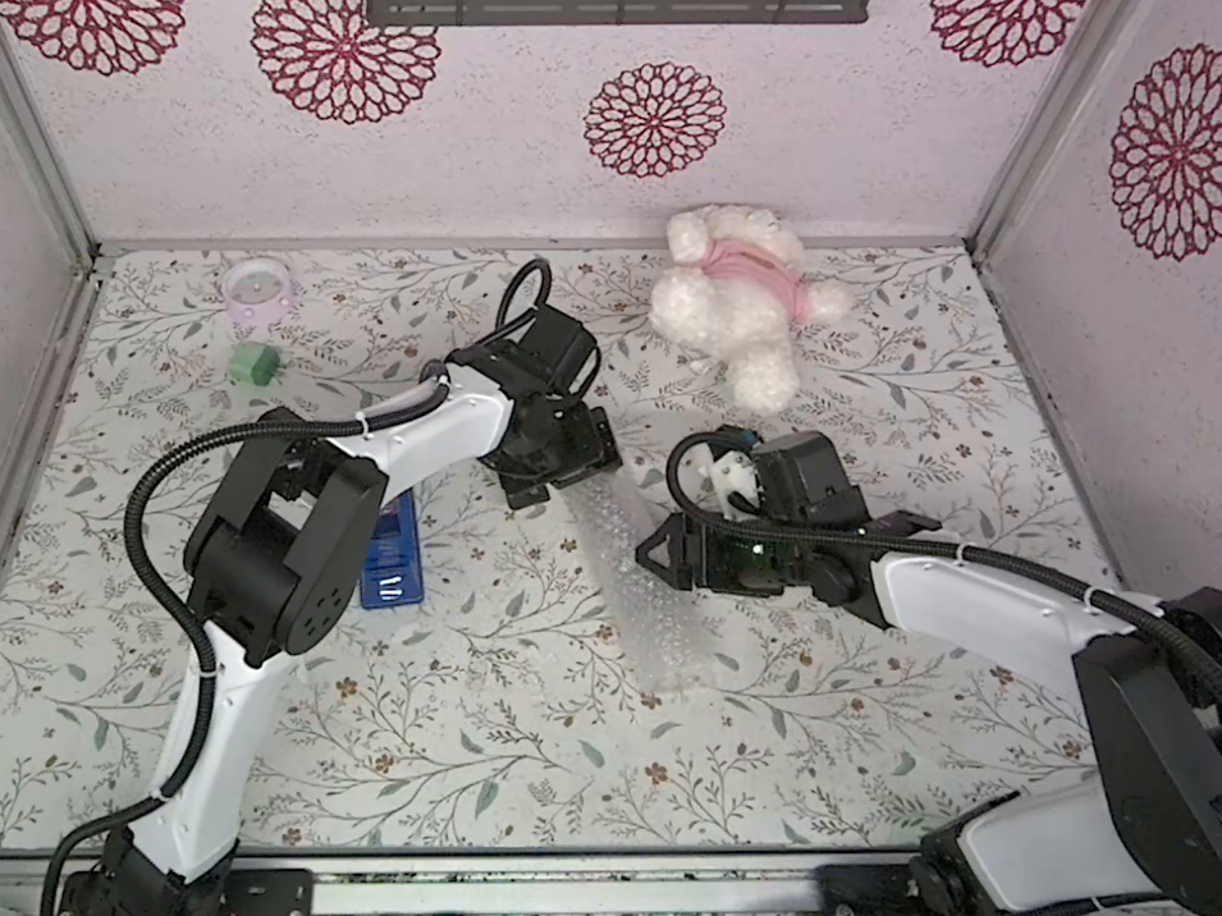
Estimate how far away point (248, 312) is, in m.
1.13
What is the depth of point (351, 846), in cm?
79.8
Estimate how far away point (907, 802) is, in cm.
81.5
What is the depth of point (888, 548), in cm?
63.6
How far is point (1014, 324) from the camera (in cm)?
122.9
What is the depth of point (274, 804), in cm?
81.4
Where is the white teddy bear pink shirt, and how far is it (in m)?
(736, 308), 1.054 m
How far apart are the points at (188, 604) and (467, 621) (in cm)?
38.4
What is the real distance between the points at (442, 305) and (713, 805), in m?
0.62
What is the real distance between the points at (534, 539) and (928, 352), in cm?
53.5
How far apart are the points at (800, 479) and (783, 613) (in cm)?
25.7
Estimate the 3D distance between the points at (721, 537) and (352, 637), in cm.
36.2
